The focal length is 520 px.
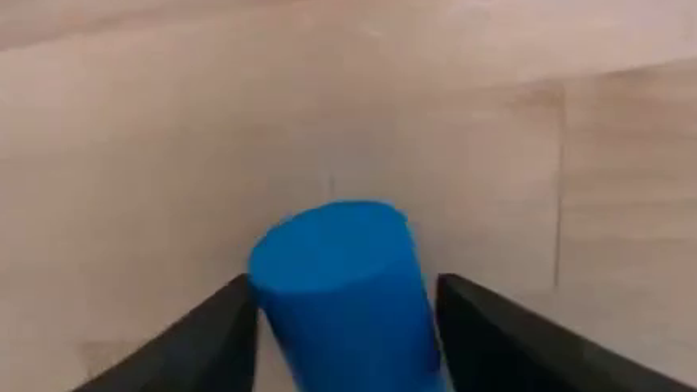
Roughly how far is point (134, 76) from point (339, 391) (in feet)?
0.24

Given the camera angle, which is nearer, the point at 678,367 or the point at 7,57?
the point at 7,57

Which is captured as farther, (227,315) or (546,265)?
(546,265)

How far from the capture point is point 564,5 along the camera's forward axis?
0.326 ft

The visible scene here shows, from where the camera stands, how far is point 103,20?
0.315 feet

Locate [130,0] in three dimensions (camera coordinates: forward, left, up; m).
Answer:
(0.095, 0.041, 0.037)

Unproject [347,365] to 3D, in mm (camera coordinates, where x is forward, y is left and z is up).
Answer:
(93, 0, -31)

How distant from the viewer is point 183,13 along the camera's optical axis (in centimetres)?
9.6

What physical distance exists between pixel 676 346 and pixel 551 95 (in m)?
0.08

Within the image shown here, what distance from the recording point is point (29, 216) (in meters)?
0.11

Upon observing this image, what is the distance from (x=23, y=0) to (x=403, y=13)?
0.237ft

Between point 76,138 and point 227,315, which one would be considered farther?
point 76,138

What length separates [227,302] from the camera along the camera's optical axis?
0.278 ft

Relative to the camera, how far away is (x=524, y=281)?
126 millimetres

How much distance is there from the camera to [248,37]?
0.10m

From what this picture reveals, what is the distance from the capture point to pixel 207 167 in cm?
11.0

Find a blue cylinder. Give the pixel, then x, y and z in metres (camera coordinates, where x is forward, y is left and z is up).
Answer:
(352, 334), at (0.091, 0.000, -0.024)

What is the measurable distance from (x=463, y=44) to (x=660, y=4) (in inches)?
1.39
